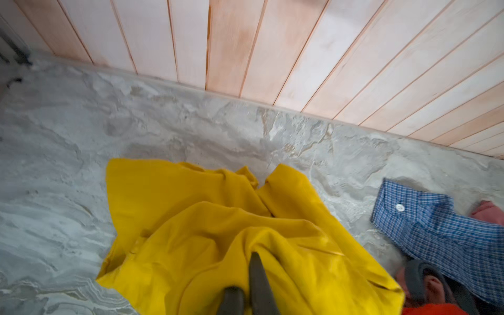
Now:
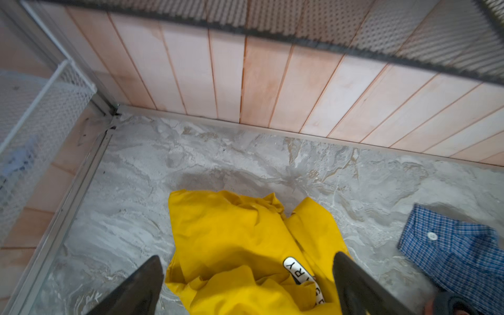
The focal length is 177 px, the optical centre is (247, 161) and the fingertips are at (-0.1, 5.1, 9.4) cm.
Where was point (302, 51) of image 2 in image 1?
out of view
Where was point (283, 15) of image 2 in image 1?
out of view
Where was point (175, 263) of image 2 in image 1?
[115, 252]
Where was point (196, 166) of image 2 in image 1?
[148, 134]
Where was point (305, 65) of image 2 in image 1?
[285, 11]
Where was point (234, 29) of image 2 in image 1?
out of view
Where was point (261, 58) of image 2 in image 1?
out of view
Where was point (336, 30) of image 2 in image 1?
out of view
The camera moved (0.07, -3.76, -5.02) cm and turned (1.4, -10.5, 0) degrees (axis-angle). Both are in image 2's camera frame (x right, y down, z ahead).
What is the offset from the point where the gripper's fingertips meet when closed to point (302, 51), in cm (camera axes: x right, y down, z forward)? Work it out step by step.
In image 1: out of view, so can't triangulate
Estimated depth ≈ 24.8 cm
Right of the camera ≈ 7.8 cm
Down from the camera ≈ -14.5 cm
Offset = (right, down, depth) - fingertips = (7.8, -14.5, 24.8) - (-0.1, 5.1, 9.4) = (7.9, -19.6, 15.4) cm
Would closing now pinch that exact spot? no
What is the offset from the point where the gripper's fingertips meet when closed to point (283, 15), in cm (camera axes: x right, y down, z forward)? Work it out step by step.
In image 1: out of view, so can't triangulate
Estimated depth ≈ 21.4 cm
Right of the camera ≈ 4.4 cm
Down from the camera ≈ -16.6 cm
Offset = (right, down, depth) - fingertips = (4.4, -16.6, 21.4) - (-0.1, 5.1, 9.4) = (4.5, -21.7, 12.0) cm
Would closing now pinch that exact spot? no
